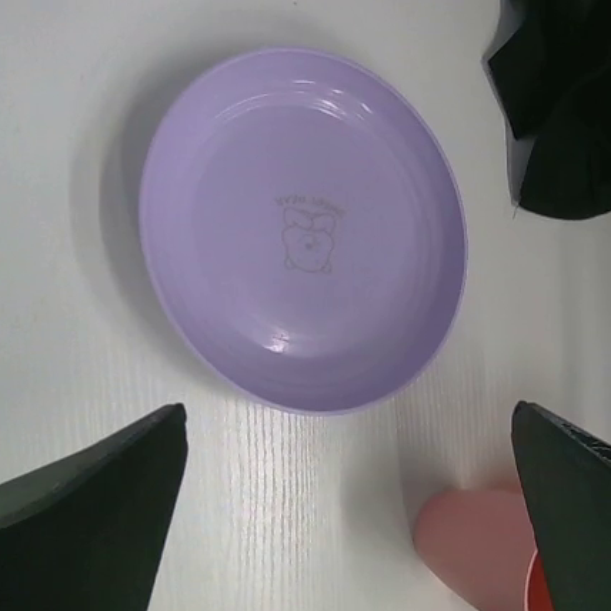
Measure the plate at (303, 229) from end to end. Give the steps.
Real size ≈ 19.3 cm
Edges: (303, 50), (303, 411)
Size in pixels = 411 − 50 = 361 px
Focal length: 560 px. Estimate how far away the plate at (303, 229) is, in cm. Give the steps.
Distance = focal length × real size ÷ size in pixels = 560 × 19.3 ÷ 361 = 29.9 cm
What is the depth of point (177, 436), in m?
0.141
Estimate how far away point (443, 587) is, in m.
0.377
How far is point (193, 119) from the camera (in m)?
0.270
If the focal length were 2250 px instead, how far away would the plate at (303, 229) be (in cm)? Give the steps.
Distance = focal length × real size ÷ size in pixels = 2250 × 19.3 ÷ 361 = 120.3 cm
